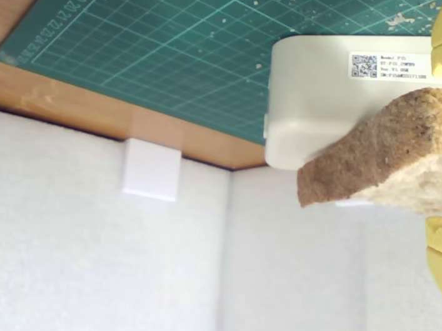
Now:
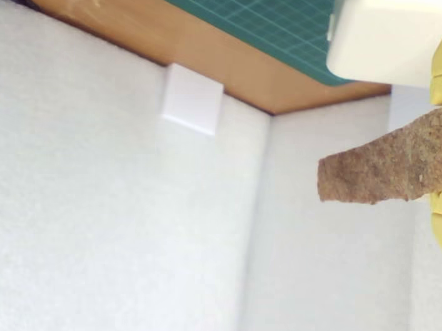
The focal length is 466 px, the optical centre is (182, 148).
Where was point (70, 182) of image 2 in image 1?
[37, 271]
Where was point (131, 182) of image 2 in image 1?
[98, 260]
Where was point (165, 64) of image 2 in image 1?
[122, 140]
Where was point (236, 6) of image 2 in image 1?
[181, 100]
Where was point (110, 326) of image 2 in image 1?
out of view
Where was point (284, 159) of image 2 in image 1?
[245, 216]
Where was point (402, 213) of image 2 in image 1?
[356, 272]
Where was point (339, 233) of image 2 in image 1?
[301, 291]
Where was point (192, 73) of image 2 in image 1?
[150, 144]
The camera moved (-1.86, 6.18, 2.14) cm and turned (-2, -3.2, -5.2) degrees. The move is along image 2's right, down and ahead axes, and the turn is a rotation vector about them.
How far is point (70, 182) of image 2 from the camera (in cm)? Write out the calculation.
Same point in image 1: (37, 271)
Lens distortion: small
With the camera's turn undone = (37, 271) rotated by (2, 3.2, 5.2) degrees = (57, 240)
Shift in y = 240 − 182 = 58 px
Pixels from centre = 240 − 148 = 92 px
Depth = (focal length × move down − pixels from centre × move ahead) ÷ shift = (466 × 6.18 − 92 × 2.14) ÷ 58 = (2879.88 − 196.88) ÷ 58 = 2683 ÷ 58 = 46.3 cm
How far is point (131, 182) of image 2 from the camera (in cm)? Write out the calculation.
Same point in image 1: (98, 260)
Lens distortion: small
With the camera's turn undone = (98, 260) rotated by (2, 3.2, 5.2) degrees = (116, 235)
Shift in y = 235 − 182 = 53 px
Pixels from centre = 235 − 148 = 87 px
Depth = (focal length × move down − pixels from centre × move ahead) ÷ shift = (466 × 6.18 − 87 × 2.14) ÷ 53 = (2879.88 − 186.18) ÷ 53 = 2693.7 ÷ 53 = 50.8 cm
